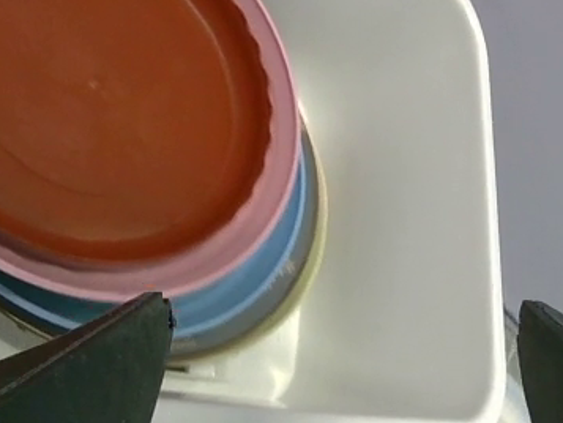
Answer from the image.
Check whether the light blue plate @ column 207, row 308 sits less than 100 millimeters away from the jaw tips.
Options: Yes | No
No

